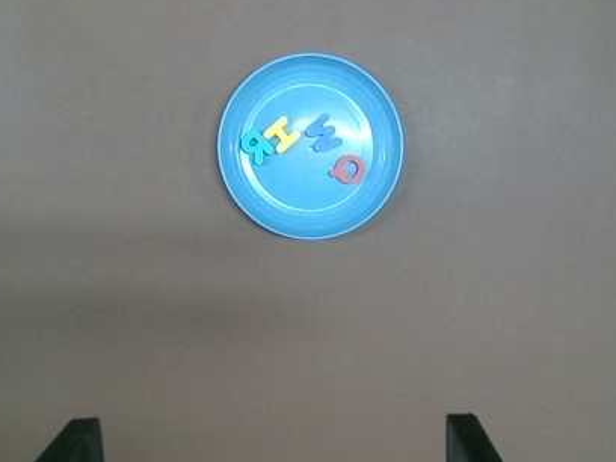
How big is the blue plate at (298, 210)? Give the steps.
Real size ≈ 20.0 cm
Opposite edges: (216, 146), (403, 146)
Apparent size = 403 - 216 = 187 px
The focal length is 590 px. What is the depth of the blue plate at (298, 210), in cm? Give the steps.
Distance from the camera = focal length × real size / apparent size = 590 × 20.0 / 187 = 63.1 cm
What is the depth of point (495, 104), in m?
0.645
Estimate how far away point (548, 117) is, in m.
0.647
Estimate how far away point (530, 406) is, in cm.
67.5
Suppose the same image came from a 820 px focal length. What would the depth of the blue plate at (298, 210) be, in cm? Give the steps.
Distance from the camera = focal length × real size / apparent size = 820 × 20.0 / 187 = 87.7 cm
